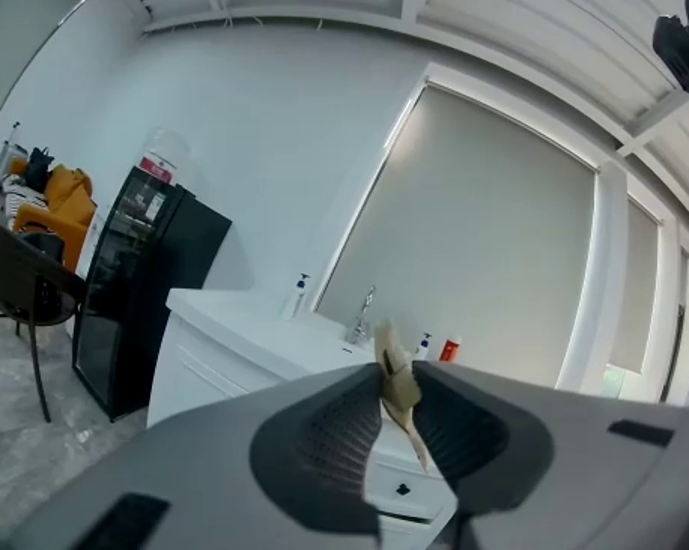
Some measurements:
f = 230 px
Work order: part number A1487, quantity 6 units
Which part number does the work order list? Part number A1487.
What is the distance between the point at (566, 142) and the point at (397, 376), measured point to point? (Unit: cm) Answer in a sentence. Between the point at (566, 142) and the point at (397, 376), the distance is 213.4 centimetres.
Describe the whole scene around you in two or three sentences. I'm in a pale-walled room, tilted in my view, with a white vanity, a tap and a few bottles beneath a large window whose blind is down. To the left are a black glass-fronted cabinet, a dark chair and an orange seat with things piled on it. My two dark gripper jaws are in the foreground, pinching a small beige item.
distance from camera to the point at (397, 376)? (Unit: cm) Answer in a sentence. From the lens, the point at (397, 376) is about 10.4 centimetres away.
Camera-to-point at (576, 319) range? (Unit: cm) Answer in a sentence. The camera is separated from the point at (576, 319) by 100.7 centimetres.
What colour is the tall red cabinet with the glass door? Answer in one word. Black.
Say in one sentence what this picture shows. My gripper is holding a small beige item in front of a white sink cabinet in a bright room with a covered window.
